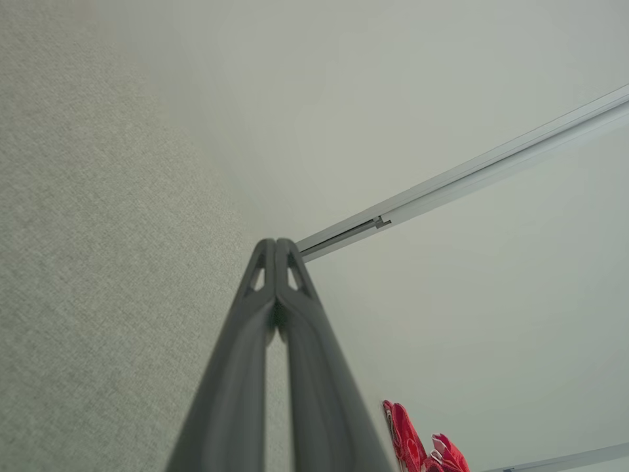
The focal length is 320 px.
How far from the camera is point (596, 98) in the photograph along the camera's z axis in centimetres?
61.7

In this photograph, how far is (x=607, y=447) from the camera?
105.4cm

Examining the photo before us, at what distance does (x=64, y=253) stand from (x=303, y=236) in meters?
0.64

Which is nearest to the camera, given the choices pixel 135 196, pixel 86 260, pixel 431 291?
pixel 86 260

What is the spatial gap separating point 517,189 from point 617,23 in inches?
12.75

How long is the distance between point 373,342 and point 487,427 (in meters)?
0.53

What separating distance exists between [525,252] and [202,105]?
0.80m

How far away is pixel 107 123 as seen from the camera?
0.824 ft

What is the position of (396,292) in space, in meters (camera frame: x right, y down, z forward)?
(0.211, 0.148, 0.867)

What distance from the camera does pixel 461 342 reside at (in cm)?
93.6

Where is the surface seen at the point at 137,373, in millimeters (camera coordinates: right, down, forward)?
(-107, 84, 185)

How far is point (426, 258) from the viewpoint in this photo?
811 mm

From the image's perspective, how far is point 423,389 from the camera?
1.04m

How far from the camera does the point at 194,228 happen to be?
296 millimetres

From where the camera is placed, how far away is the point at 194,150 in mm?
375

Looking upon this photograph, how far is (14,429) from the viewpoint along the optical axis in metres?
0.12

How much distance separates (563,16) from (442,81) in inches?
8.45

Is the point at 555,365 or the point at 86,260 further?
the point at 555,365

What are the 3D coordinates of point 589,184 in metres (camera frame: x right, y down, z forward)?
(0.571, -0.108, 0.702)

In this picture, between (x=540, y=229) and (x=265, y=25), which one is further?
(x=540, y=229)

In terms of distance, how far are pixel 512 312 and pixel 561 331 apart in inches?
5.98

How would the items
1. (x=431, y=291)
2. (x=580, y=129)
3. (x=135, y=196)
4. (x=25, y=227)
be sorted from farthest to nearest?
(x=431, y=291), (x=580, y=129), (x=135, y=196), (x=25, y=227)

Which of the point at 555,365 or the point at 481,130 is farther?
the point at 555,365
